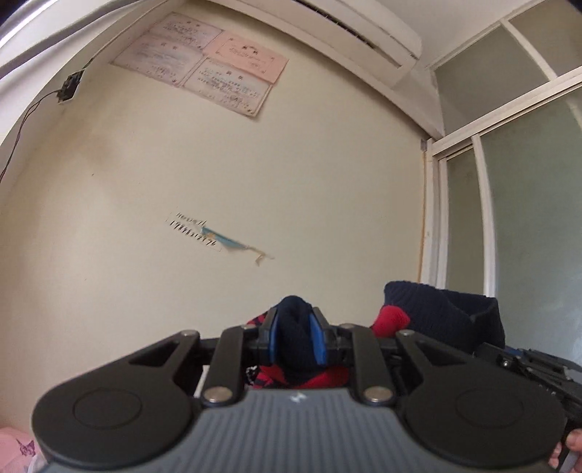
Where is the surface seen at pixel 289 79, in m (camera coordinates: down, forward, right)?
(-0.568, 0.783, -0.026)

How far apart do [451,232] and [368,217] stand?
1.113 feet

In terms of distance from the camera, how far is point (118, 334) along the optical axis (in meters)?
0.483

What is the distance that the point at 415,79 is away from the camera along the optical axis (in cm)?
105.7

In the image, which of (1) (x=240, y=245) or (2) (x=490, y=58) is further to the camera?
(2) (x=490, y=58)

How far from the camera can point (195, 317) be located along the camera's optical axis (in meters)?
0.575

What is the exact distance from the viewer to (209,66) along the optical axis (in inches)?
25.52

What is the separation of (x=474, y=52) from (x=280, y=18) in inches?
43.80

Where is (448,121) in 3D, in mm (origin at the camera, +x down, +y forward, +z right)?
(-613, 1054, 722)

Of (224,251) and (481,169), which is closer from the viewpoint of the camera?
(224,251)

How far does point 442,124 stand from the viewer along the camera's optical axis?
106.9cm

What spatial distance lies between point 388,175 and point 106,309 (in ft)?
3.147

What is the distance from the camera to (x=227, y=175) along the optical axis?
645 mm

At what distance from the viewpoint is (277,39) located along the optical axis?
2.578ft

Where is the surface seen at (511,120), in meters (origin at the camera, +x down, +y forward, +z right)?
(-0.499, 0.721, 0.832)

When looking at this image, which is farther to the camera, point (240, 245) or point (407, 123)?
point (407, 123)

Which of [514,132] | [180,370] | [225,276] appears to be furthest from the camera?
[514,132]

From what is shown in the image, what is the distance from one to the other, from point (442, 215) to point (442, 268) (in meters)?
0.206

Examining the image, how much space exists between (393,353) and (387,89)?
1.100 metres

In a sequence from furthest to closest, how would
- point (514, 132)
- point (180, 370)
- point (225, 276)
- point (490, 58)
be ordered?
point (490, 58), point (514, 132), point (225, 276), point (180, 370)

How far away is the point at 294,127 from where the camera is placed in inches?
29.99

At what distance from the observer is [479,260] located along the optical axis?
74.7 cm

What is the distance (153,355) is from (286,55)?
1022 mm
